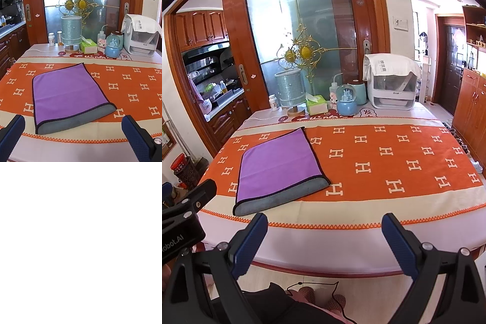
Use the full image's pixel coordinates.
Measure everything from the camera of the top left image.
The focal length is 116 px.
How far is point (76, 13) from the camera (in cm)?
80.2
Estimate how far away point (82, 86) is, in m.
0.52
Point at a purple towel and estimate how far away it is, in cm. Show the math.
Pixel: (67, 91)
Opposite edges: (33, 107), (101, 89)
Size in pixels = √((101 - 33)² + (107 - 89)²) = 70 px
Real size ≈ 29.6 cm
Depth = focal length · real size / size in pixels = 116 · 29.6 / 70 = 49.1 cm
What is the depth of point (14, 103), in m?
0.45
